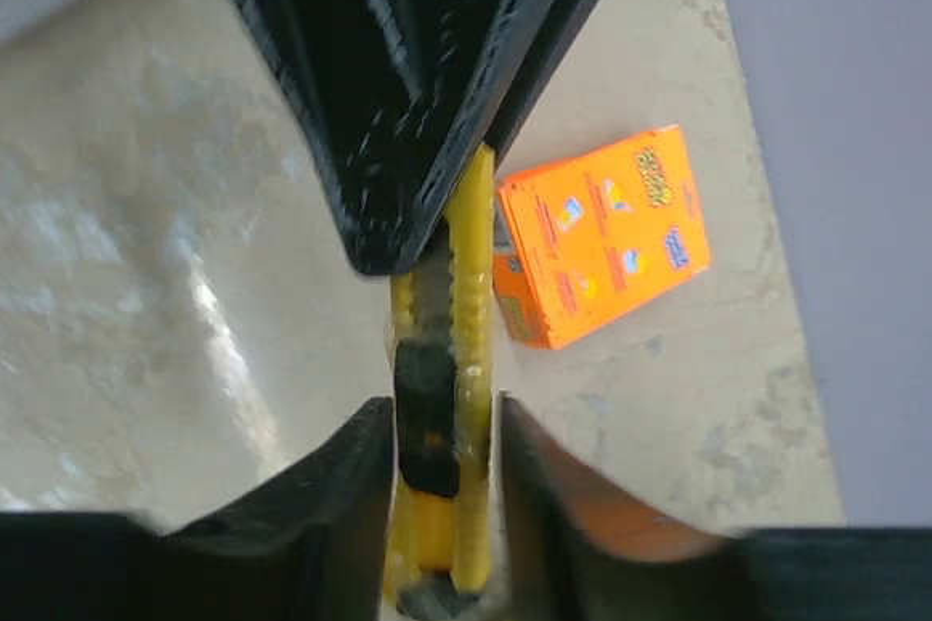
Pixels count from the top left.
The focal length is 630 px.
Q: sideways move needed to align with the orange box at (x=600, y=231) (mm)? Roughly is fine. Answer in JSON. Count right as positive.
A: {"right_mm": 97}
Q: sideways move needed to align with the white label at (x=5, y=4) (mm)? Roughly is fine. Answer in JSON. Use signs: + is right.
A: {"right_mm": -165}
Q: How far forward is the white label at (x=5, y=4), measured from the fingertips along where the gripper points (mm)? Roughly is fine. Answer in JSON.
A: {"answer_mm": 163}
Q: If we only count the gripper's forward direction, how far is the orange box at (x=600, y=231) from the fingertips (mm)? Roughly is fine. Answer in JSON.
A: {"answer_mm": 220}
